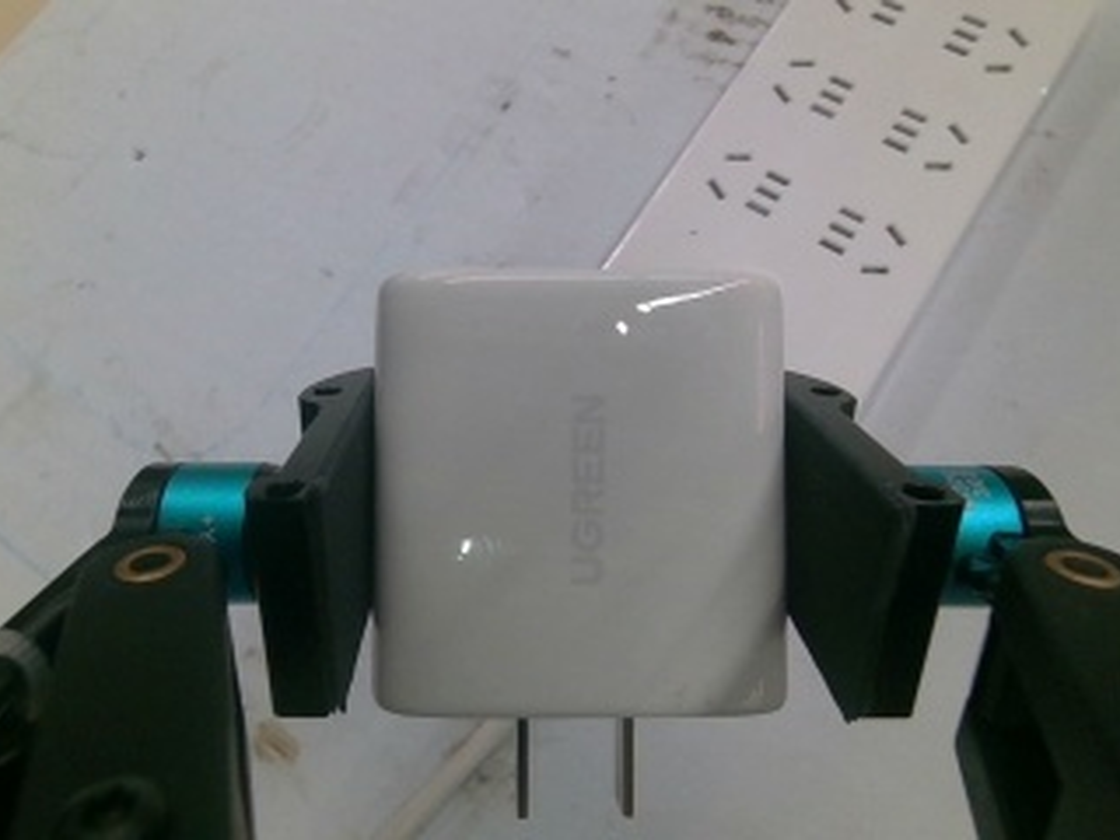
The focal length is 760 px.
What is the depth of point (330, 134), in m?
0.30
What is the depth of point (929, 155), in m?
0.23
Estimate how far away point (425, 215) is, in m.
0.28
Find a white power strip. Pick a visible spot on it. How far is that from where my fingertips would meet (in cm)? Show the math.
Where the fingertips would meet: pixel (565, 470), depth ≈ 11.4 cm
White power strip: pixel (824, 190), depth ≈ 23.5 cm
Ahead = object depth − fingertip depth = 23.5 − 11.4 = 12.1 cm
Right of the fingertips ≈ 9.1 cm
Down from the fingertips ≈ -7.9 cm
Total distance = √(ahead² + right² + down²) = √(12.1² + 9.1² + (-7.9)²) = 17.1 cm
